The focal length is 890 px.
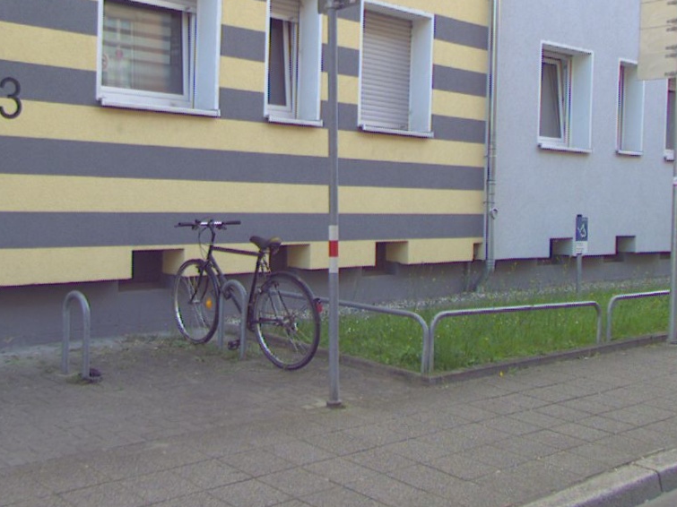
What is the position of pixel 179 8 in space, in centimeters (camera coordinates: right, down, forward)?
(-151, -223, 819)

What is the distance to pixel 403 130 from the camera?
1000cm

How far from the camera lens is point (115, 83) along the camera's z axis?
7555 millimetres

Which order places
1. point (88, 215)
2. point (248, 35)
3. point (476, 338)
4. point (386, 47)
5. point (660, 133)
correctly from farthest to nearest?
1. point (660, 133)
2. point (386, 47)
3. point (248, 35)
4. point (476, 338)
5. point (88, 215)

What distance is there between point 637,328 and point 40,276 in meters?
5.71

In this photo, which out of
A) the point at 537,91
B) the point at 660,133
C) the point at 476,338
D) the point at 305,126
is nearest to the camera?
the point at 476,338

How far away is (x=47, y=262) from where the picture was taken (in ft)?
22.4

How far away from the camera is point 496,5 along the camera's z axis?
11.0 metres

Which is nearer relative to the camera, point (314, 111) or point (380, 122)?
point (314, 111)

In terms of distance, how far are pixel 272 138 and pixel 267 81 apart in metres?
0.83

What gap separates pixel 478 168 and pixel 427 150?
0.98 m

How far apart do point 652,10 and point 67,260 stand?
20.3 ft

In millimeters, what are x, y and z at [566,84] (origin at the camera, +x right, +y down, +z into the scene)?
(3235, -2357, 13143)

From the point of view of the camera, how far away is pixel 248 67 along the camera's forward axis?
8230mm

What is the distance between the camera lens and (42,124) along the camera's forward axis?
671 cm

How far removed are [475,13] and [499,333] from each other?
4484mm

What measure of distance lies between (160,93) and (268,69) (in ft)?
4.69

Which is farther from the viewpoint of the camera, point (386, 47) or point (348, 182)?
point (386, 47)

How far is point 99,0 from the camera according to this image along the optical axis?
296 inches

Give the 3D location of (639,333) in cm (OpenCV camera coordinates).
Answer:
(278, 70, 877)

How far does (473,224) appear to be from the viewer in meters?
11.0

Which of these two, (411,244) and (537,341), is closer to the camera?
(537,341)

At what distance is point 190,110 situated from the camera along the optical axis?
7717 mm
